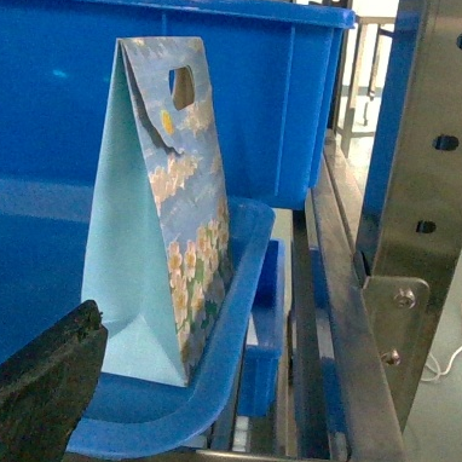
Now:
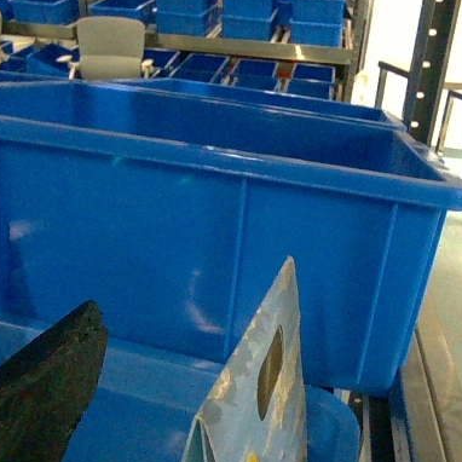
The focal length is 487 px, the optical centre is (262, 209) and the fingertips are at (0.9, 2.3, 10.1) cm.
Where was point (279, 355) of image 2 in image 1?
[191, 91]
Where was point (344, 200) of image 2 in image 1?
[251, 29]
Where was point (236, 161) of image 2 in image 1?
out of view
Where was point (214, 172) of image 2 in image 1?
[138, 8]
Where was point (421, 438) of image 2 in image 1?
[326, 221]
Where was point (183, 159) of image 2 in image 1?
out of view
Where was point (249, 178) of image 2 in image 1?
[169, 12]
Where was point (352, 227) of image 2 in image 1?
[259, 54]
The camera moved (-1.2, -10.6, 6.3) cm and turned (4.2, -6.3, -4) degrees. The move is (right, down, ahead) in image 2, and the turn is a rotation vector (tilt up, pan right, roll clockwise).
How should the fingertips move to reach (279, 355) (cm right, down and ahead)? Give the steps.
In image 1: (191, 91)
Lens distortion: small
Corrected for the turn = (191, 91) rotated by (-4.2, 6.3, 4) degrees = (253, 126)
Shift in y = 126 − 355 = -229 px
Pixels from centre = 126 − 209 = -83 px
Depth = (focal length × move down − pixels from centre × move ahead) / shift = (487 × (-10.6) − (-83) × 6.3) / (-229) = (-5162.2 − (-522.9)) / (-229) = -4639.3 / (-229) = 20.3 cm
Right of the camera = (x − centre x) × depth / focal length = (279 − 262) × 20.3 / 487 = 0.7 cm
Down from the camera = (y − centre y) × depth / focal length = (355 − 209) × 20.3 / 487 = 6.1 cm
Offset = (right, down, depth) − fingertips = (0.7, 6.1, 20.3) − (0.9, 2.3, 10.1) = (-0.2, 3.8, 10.2) cm
If I closed now, would that point be between the fingertips? no
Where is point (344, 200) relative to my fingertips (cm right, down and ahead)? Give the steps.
In image 1: (251, 29)
Lens distortion: small
Corrected for the turn = (251, 29) rotated by (-4.2, 6.3, 4) degrees = (315, 69)
Shift in y = 69 − 200 = -131 px
Pixels from centre = 69 − 209 = -140 px
Depth = (focal length × move down − pixels from centre × move ahead) / shift = (487 × (-10.6) − (-140) × 6.3) / (-131) = (-5162.2 − (-882)) / (-131) = -4280.2 / (-131) = 32.7 cm
Right of the camera = (x − centre x) × depth / focal length = (344 − 262) × 32.7 / 487 = 5.5 cm
Down from the camera = (y − centre y) × depth / focal length = (200 − 209) × 32.7 / 487 = -0.6 cm
Offset = (right, down, depth) − fingertips = (5.5, -0.6, 32.7) − (0.9, 2.3, 10.1) = (4.6, -2.9, 22.6) cm
If I closed now, would that point be between the fingertips? no
